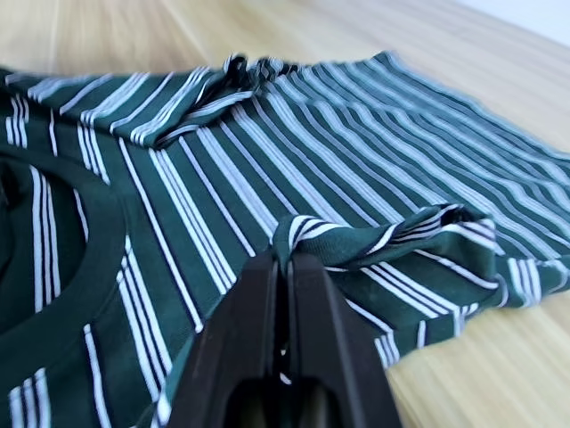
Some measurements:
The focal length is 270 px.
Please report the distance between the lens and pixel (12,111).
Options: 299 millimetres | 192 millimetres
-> 192 millimetres
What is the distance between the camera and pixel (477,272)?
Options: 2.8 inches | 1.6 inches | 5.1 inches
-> 5.1 inches
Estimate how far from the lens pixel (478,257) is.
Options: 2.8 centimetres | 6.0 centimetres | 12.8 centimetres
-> 12.8 centimetres
